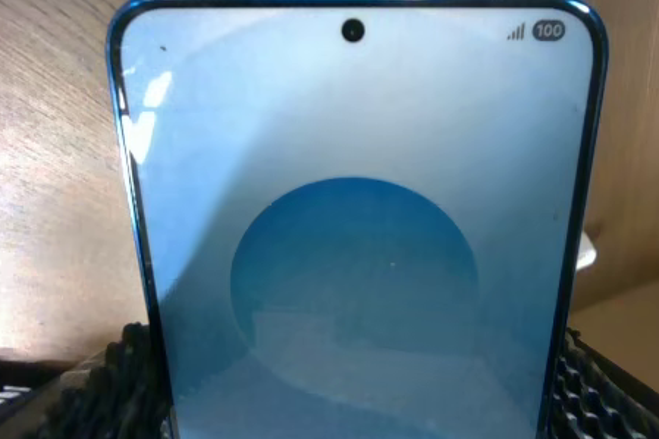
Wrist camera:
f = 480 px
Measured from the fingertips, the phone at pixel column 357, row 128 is 4.8 centimetres away.
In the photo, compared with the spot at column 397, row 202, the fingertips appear lower.
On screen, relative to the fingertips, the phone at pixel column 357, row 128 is higher.
